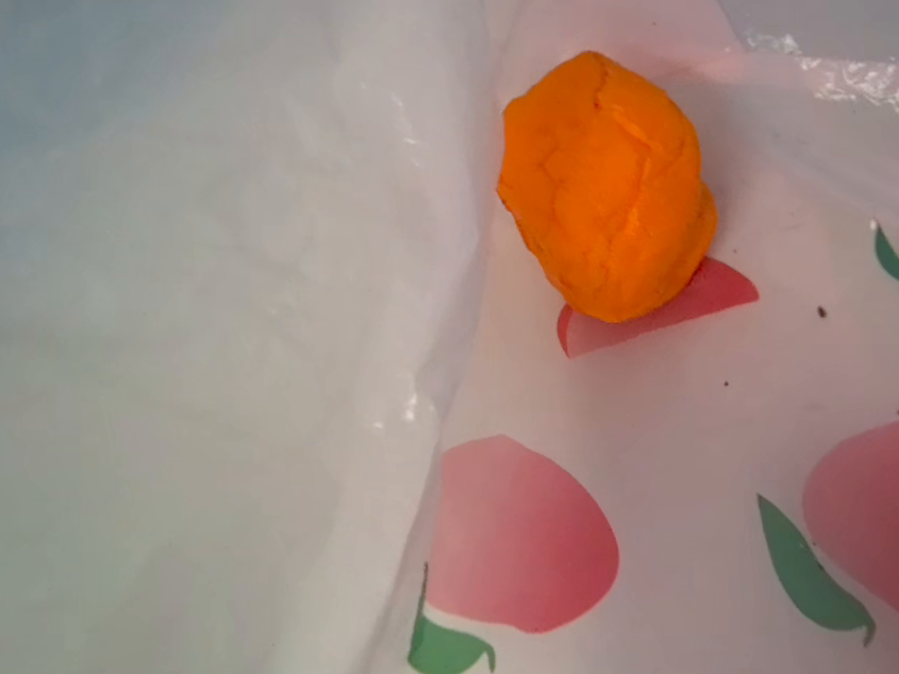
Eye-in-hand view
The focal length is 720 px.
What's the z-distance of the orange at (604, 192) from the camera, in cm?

20.0 centimeters

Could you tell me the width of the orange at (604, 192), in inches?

2.2 inches

